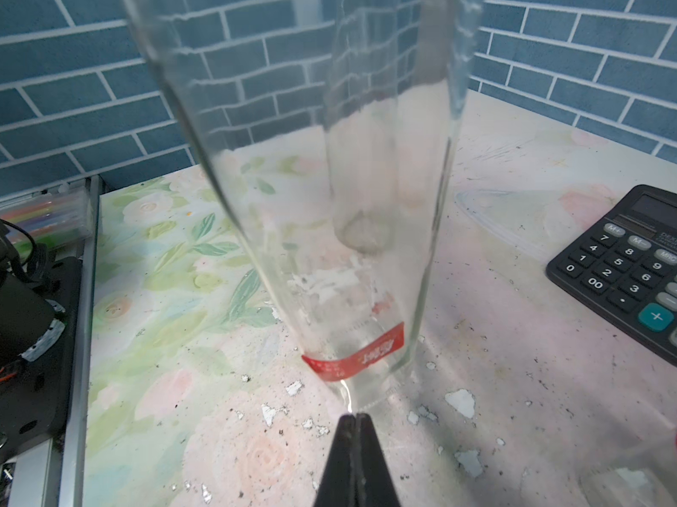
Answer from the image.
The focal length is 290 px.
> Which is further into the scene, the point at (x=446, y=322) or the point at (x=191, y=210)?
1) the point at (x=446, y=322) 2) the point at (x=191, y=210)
2
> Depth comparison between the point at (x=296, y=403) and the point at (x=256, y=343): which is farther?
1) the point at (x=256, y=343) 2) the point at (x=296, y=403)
1
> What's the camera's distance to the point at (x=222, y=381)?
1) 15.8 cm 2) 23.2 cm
2
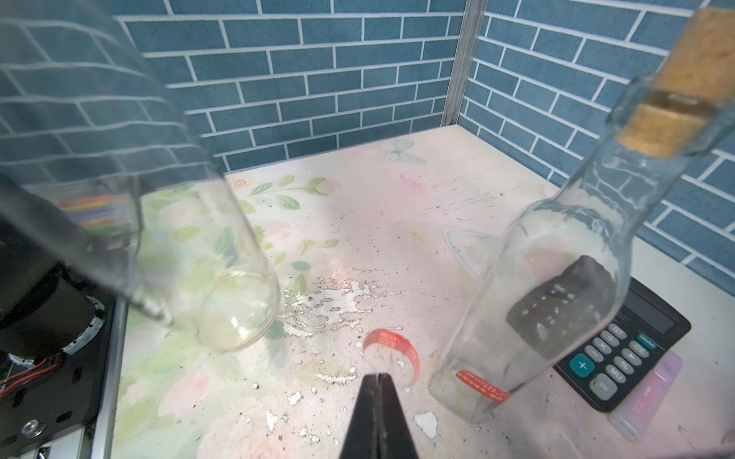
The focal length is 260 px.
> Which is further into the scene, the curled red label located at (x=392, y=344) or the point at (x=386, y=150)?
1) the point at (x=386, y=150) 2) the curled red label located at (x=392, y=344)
1
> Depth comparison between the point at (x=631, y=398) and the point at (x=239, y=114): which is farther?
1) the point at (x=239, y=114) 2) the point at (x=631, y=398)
1
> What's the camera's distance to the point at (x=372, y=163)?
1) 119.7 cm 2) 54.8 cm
2
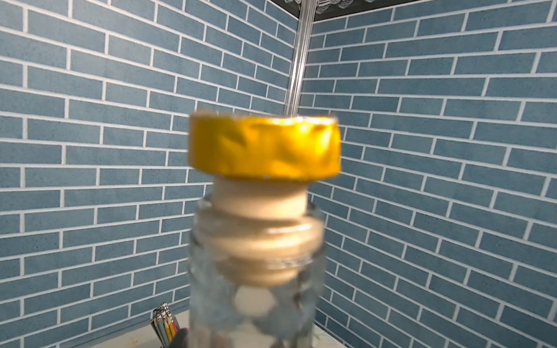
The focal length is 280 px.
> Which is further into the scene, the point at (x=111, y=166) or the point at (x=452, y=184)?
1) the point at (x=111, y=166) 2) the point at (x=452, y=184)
2
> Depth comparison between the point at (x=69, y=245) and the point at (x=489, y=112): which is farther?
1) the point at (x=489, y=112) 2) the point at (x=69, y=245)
1
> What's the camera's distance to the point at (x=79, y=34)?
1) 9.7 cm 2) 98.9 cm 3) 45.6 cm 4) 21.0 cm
3
